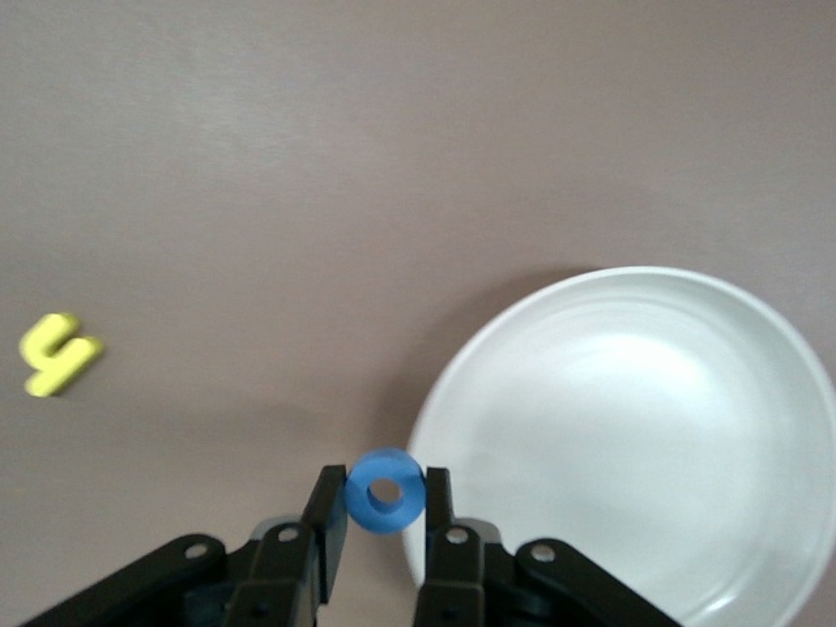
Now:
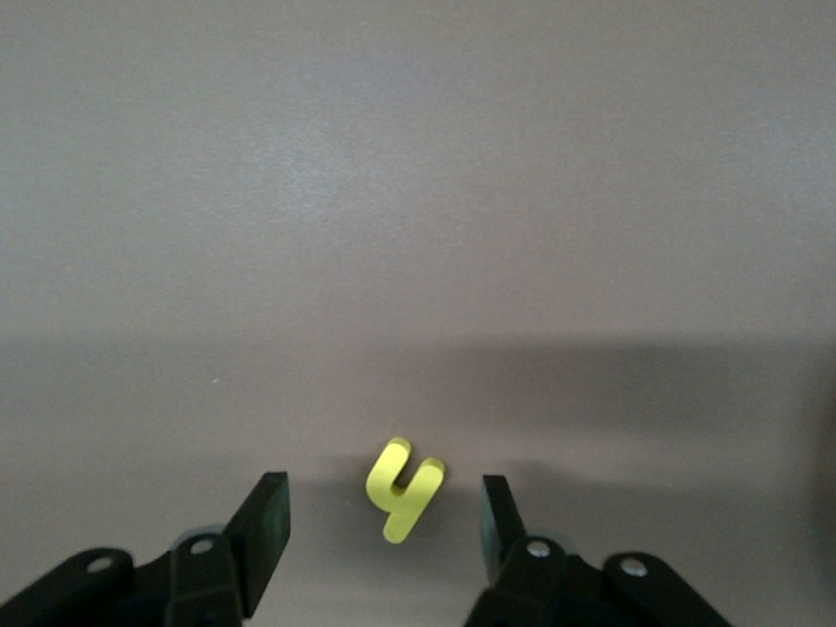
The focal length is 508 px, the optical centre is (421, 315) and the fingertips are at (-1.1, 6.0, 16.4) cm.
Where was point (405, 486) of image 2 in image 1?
[62, 354]
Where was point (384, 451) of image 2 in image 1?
[45, 319]
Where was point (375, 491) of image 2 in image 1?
[28, 350]
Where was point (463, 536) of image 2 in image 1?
[102, 406]
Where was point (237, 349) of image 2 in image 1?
out of view
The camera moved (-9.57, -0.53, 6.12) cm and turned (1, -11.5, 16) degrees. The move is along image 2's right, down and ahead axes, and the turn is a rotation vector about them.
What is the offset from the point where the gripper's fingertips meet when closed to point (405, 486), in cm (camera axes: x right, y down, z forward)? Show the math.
Same point in image 1: (62, 354)
Lens distortion: small
With the camera's turn undone = (62, 354) rotated by (-1, 11.5, -16) degrees = (218, 433)
Shift in x = 218 - 405 = -187 px
Pixels from centre = 218 - 421 = -203 px
Depth = (focal length × move right - pixels from centre × move ahead) / shift = (508 × (-9.57) - (-203) × 6.12) / (-187) = (-4861.56 - (-1242.36)) / (-187) = -3619.2 / (-187) = 19.4 cm
Right of the camera = (x - centre x) × depth / focal length = (405 - 421) × 19.4 / 508 = -0.6 cm
Down from the camera = (y - centre y) × depth / focal length = (486 - 315) × 19.4 / 508 = 6.5 cm
From the fingertips = (right, down, depth) - fingertips = (-0.6, 6.5, 19.4) - (-1.1, 6.0, 16.4) = (0.5, 0.5, 3.0) cm
Would the fingertips close on that exact spot? no
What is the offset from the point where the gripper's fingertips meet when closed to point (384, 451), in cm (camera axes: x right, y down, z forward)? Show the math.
Same point in image 1: (45, 319)
Lens distortion: small
With the camera's turn undone = (45, 319) rotated by (-1, 11.5, -16) degrees = (197, 406)
Shift in x = 197 - 384 = -187 px
Pixels from centre = 197 - 421 = -224 px
Depth = (focal length × move right - pixels from centre × move ahead) / shift = (508 × (-9.57) - (-224) × 6.12) / (-187) = (-4861.56 - (-1370.88)) / (-187) = -3490.68 / (-187) = 18.7 cm
Right of the camera = (x - centre x) × depth / focal length = (384 - 421) × 18.7 / 508 = -1.4 cm
Down from the camera = (y - centre y) × depth / focal length = (451 - 315) × 18.7 / 508 = 5.0 cm
From the fingertips = (right, down, depth) - fingertips = (-1.4, 5.0, 18.7) - (-1.1, 6.0, 16.4) = (-0.3, -1.0, 2.3) cm
Would the fingertips close on that exact spot? no
